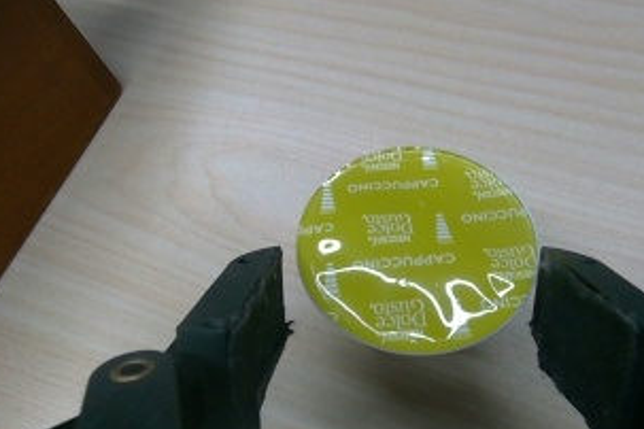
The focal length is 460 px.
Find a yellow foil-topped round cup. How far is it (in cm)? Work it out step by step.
Position in the image: (417, 247)
Edge pixels: (298, 250), (536, 250)
Apparent span = 536 - 298 = 238 px
Real span: about 4.4 cm
Depth = focal length * real span / apparent span = 460 * 4.4 / 238 = 8.5 cm
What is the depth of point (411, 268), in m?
0.08
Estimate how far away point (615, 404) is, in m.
0.07
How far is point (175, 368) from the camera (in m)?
0.06
